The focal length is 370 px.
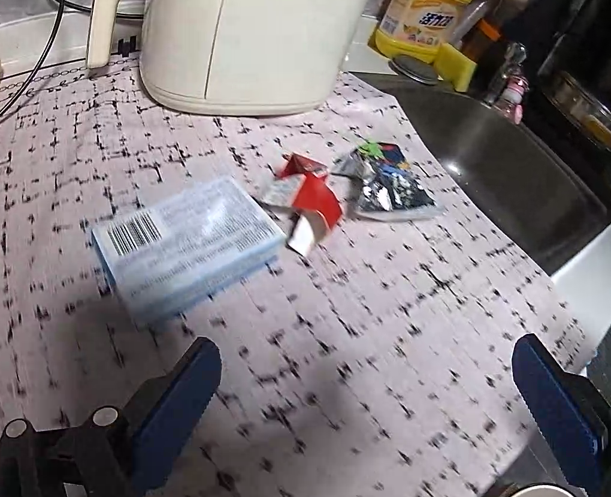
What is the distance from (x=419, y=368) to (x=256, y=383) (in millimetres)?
102

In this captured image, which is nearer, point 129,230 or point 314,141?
point 129,230

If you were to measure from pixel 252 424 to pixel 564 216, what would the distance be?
55.9cm

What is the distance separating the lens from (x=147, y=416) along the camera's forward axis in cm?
7.4

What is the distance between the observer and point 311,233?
10.03 inches

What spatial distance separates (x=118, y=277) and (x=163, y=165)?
4.70 inches

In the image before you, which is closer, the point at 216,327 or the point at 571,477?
the point at 571,477

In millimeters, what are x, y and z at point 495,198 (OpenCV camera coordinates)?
(343, -92, 605)

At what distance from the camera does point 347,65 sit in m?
0.48

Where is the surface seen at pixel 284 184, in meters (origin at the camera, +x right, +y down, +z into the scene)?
(-0.015, -0.045, 0.261)

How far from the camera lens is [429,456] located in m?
0.18

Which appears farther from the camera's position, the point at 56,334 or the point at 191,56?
the point at 191,56

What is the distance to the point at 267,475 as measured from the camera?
0.16m

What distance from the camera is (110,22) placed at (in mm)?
269

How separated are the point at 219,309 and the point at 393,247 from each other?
141mm

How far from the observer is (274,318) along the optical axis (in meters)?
0.22

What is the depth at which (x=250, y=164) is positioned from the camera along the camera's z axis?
0.974ft

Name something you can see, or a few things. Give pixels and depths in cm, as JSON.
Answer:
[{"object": "patterned tablecloth", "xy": [64, 333], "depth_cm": 17.3}, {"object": "light blue box", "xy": [184, 246], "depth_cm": 20.4}, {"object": "crumpled silver wrapper", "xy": [386, 186], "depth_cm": 28.6}, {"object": "torn red carton", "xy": [307, 198], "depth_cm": 25.1}]
